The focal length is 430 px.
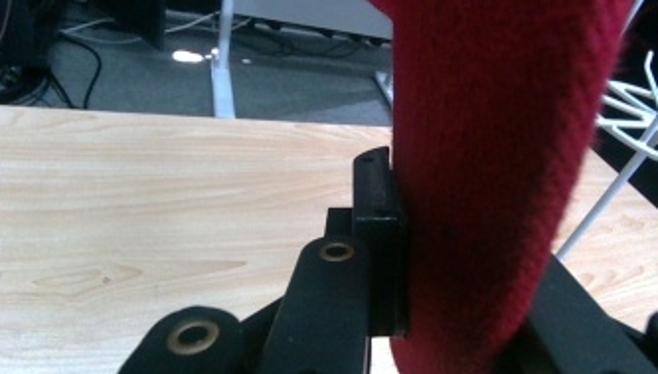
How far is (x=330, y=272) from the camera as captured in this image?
69 millimetres

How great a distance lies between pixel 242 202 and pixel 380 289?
1.022ft

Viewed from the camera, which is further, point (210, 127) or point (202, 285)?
point (210, 127)

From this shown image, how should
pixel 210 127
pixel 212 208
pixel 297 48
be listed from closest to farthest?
pixel 212 208 → pixel 210 127 → pixel 297 48

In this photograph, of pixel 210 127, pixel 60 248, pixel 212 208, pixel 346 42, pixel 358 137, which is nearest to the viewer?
pixel 60 248

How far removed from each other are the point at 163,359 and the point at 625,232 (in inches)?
23.26

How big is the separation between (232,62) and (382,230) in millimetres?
1812

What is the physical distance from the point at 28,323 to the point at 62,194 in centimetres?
10.8

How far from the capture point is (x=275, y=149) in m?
0.452

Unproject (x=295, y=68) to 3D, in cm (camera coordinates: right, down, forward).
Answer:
(-14.3, -51.7, 186.7)

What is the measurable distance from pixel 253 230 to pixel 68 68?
55.57 inches

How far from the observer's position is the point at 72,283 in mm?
293

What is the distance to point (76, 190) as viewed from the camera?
349 mm

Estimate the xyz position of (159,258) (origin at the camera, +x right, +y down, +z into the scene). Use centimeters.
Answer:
(-12.2, 5.1, 32.2)

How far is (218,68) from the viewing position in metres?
1.626

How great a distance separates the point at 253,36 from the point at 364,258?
2.091m

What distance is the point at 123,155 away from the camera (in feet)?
1.282

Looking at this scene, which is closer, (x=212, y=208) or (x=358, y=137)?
(x=212, y=208)

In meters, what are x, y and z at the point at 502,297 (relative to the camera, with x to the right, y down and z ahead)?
(0.025, 0.016, 0.061)

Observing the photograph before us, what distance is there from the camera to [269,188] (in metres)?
0.404

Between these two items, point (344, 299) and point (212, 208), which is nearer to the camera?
point (344, 299)

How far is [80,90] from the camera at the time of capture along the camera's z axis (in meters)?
1.382

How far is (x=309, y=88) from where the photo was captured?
69.65 inches
